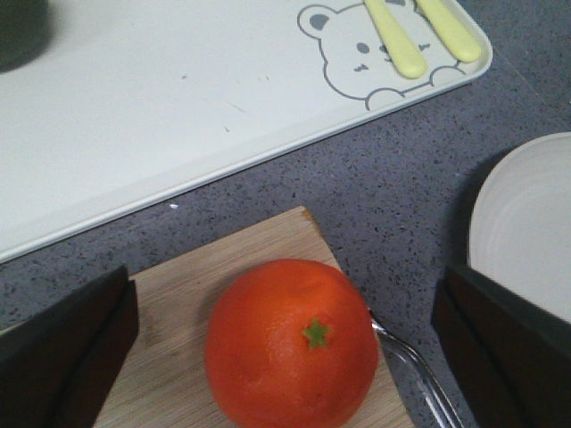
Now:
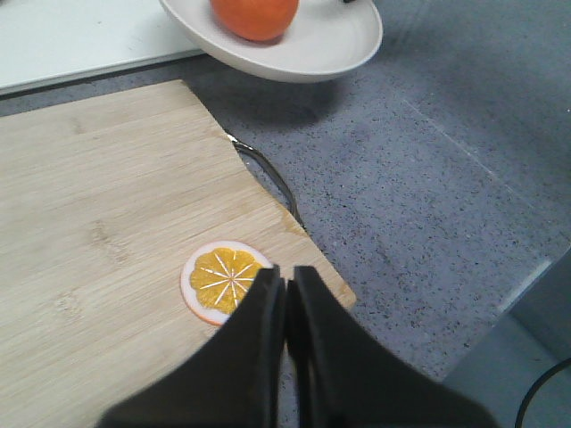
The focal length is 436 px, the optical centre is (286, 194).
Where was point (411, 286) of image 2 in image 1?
out of view
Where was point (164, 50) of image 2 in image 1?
[275, 129]
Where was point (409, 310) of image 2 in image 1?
out of view
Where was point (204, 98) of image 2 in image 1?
[333, 223]
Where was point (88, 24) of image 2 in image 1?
[167, 82]
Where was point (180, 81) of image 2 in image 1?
[301, 209]
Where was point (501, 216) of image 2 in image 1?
out of view
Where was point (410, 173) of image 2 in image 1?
out of view
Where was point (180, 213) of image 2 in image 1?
out of view
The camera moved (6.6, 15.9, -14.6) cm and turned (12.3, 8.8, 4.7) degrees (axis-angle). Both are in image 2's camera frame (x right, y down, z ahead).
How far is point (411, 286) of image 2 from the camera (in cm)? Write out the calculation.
In image 1: out of view, so can't triangulate
Estimated depth ≈ 31.8 cm
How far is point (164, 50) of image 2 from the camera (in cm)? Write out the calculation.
In image 1: (275, 129)
Lens distortion: small
With the camera's turn undone = (275, 129) rotated by (-12.3, -8.8, -4.7) degrees = (206, 227)
Parallax in y = 227 − 50 = 177 px
Pixels from centre = 227 − 194 = 33 px
Depth = (focal length × move down − pixels from centre × move ahead) / parallax = (436 × 15.9 − 33 × (-14.6)) / 177 = (6932.4 − (-481.8)) / 177 = 7414.2 / 177 = 41.9 cm
